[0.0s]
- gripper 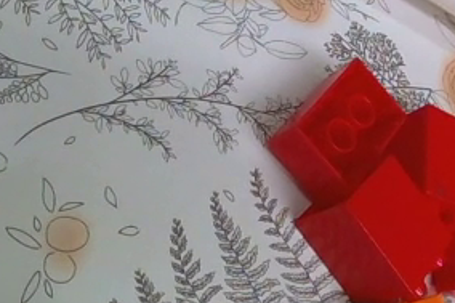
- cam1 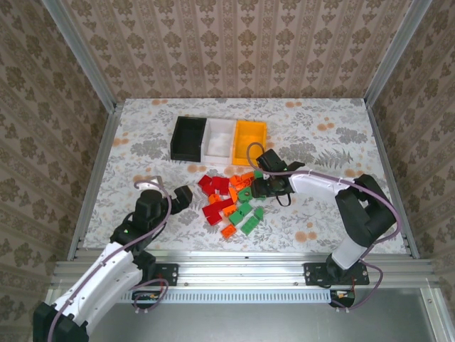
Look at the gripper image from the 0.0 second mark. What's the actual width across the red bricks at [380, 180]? 5 cm
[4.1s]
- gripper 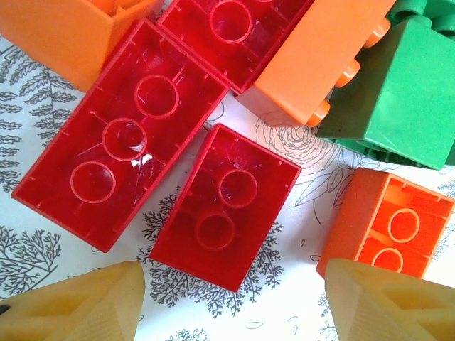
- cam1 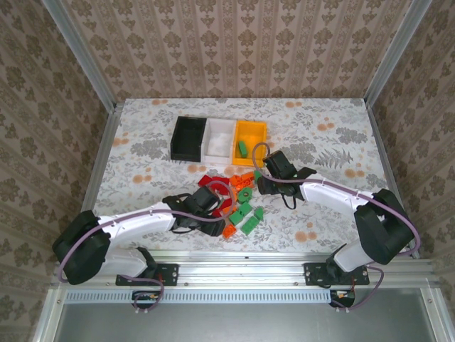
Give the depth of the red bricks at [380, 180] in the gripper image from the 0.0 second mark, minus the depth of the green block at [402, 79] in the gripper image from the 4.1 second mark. 13 cm
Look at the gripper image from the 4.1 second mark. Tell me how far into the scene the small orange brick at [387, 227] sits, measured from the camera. 10 cm
